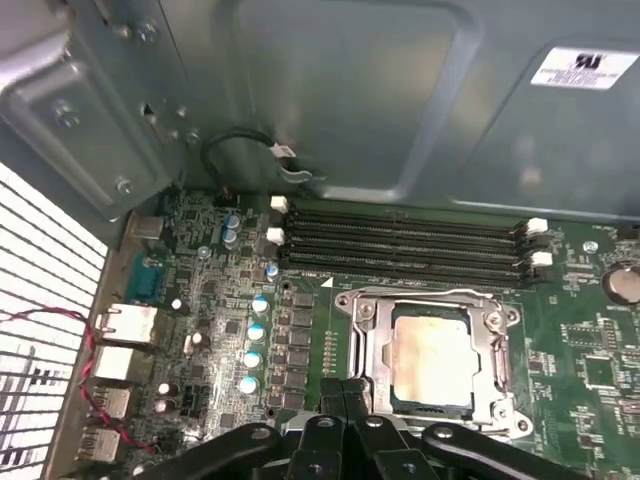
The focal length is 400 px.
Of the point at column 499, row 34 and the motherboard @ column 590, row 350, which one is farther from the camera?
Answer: The motherboard @ column 590, row 350
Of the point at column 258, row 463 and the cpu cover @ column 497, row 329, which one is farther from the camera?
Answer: The cpu cover @ column 497, row 329
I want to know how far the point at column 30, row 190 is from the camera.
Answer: 13.7 cm
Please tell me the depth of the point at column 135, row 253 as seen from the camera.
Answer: 21.2 cm
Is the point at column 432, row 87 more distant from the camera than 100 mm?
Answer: Yes
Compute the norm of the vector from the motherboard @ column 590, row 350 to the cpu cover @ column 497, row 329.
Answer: 5.4 cm
